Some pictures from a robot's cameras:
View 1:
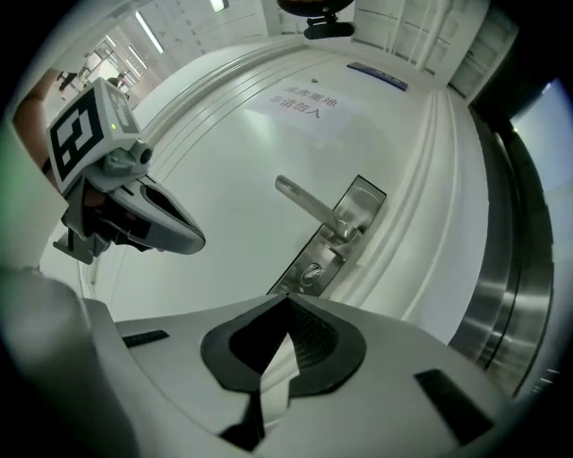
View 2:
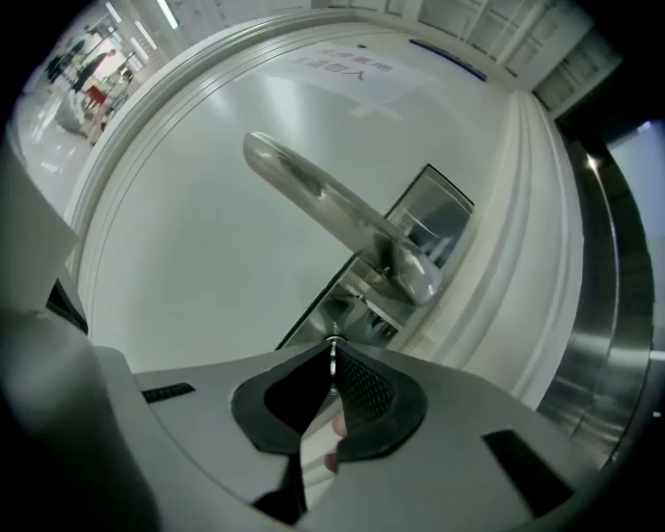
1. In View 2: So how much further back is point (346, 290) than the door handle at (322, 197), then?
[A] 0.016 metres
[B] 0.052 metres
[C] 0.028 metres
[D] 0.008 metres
B
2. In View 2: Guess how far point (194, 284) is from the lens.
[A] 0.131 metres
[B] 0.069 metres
A
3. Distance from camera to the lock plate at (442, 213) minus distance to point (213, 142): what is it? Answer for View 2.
-0.022 metres
